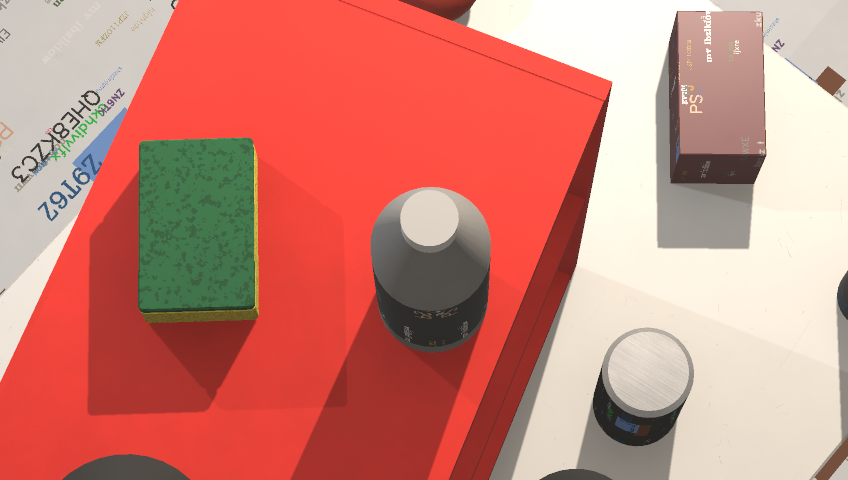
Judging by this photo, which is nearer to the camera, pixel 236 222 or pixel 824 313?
pixel 236 222

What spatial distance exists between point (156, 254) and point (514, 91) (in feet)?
0.78

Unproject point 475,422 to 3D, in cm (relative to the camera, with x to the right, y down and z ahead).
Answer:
(3.4, 12.2, 151.9)

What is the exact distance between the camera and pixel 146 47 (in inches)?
99.65

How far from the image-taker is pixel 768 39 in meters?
2.52

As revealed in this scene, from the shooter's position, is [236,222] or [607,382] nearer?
[236,222]

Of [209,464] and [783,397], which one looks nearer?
[209,464]

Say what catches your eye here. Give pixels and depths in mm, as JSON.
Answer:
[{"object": "box", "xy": [716, 97], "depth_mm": 1731}, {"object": "sponge", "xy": [198, 230], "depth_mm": 1309}]

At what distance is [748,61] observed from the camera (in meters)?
1.74

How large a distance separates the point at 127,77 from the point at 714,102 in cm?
96.7

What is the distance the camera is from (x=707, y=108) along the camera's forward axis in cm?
172.9

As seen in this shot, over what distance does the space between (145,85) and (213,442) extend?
222 millimetres

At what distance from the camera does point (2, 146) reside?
2.50 m

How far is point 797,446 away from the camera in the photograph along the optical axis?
1.74m

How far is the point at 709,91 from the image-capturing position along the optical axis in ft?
5.68

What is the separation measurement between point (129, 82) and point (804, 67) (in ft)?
2.45

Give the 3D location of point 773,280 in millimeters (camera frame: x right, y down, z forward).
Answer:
(272, 32, 1770)

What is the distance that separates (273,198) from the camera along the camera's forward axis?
1347 millimetres
